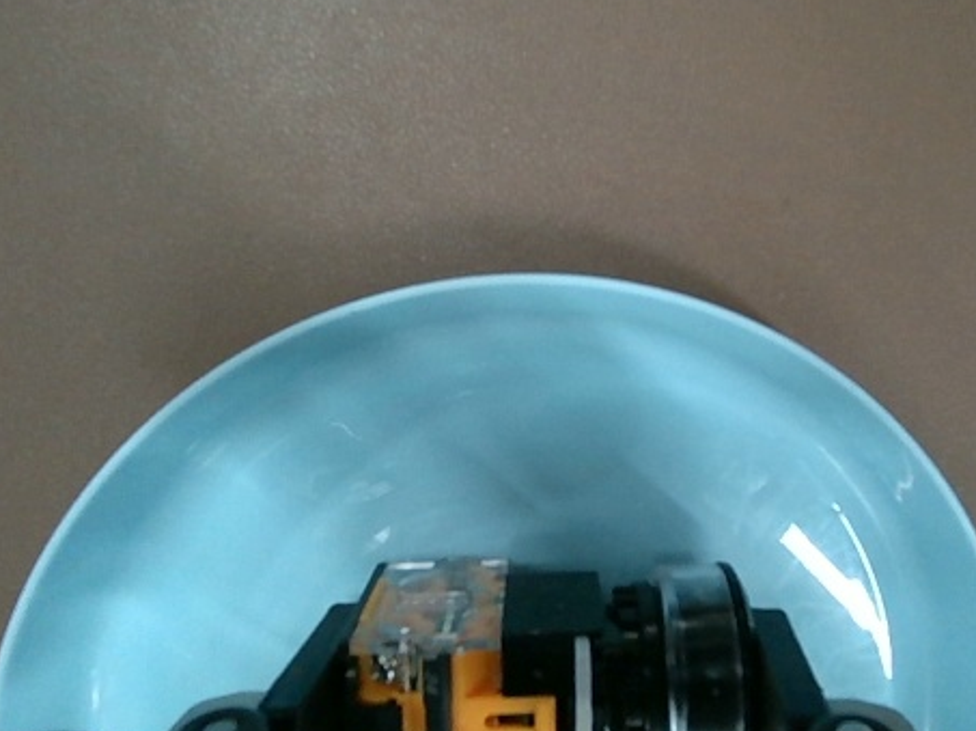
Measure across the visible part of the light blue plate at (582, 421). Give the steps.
True size ≈ 15.9 cm
Opposite edges: (67, 515), (967, 522)
Apparent size = √((967 - 67)² + (522 - 515)²) = 900 px
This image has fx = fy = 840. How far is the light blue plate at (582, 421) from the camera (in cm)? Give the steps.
Depth = focal length · true size / apparent size = 840 · 15.9 / 900 = 14.8 cm
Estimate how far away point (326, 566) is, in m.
0.156
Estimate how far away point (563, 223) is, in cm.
16.0
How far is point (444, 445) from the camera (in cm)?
15.8
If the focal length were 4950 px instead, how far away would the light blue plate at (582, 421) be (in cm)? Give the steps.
Depth = focal length · true size / apparent size = 4950 · 15.9 / 900 = 87.5 cm
